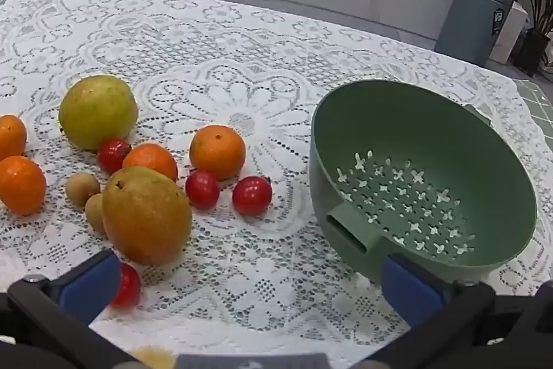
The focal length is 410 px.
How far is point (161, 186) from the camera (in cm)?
25.2
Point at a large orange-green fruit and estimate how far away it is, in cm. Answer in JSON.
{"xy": [145, 211], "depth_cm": 24.0}
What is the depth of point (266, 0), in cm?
172.5
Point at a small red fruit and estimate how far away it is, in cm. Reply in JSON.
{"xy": [112, 152], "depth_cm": 32.0}
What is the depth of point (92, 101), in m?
0.317
